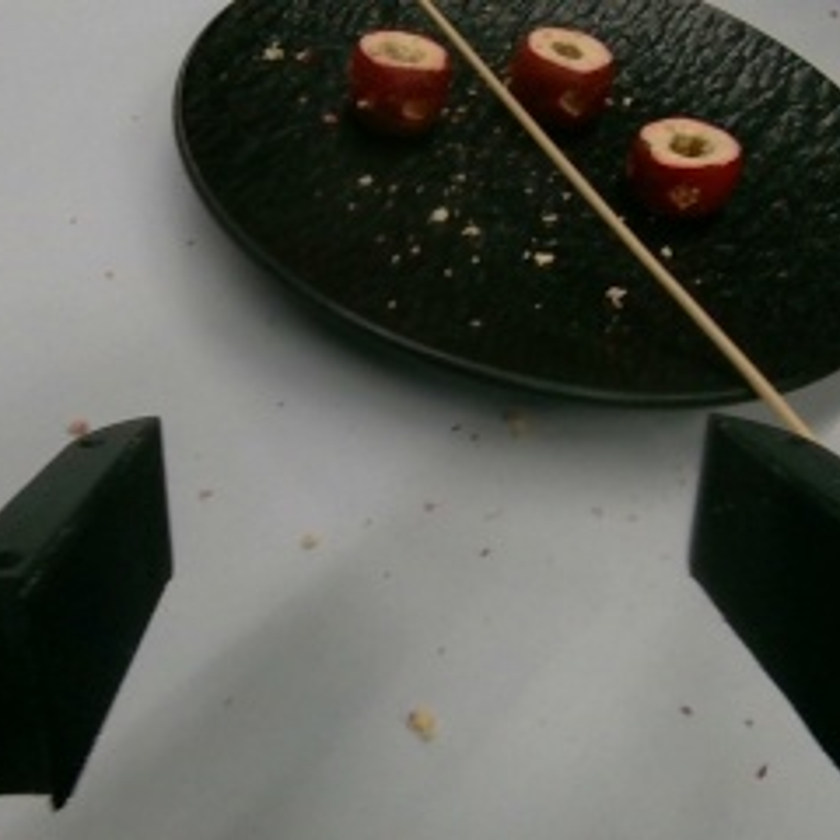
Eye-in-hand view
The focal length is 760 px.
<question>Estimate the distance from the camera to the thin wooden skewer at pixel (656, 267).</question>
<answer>19.5 centimetres</answer>
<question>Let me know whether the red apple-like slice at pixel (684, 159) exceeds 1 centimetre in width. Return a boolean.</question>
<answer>True</answer>
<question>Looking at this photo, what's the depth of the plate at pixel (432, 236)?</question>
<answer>19.7 centimetres</answer>
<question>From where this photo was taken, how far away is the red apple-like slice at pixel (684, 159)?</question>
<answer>20.0 centimetres</answer>
